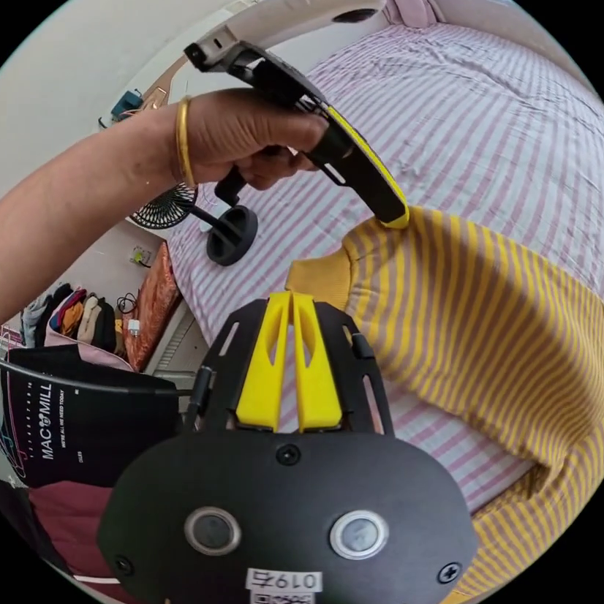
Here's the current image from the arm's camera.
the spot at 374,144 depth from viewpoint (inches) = 12
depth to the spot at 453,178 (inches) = 9
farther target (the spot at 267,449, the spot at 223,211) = spot at 223,211
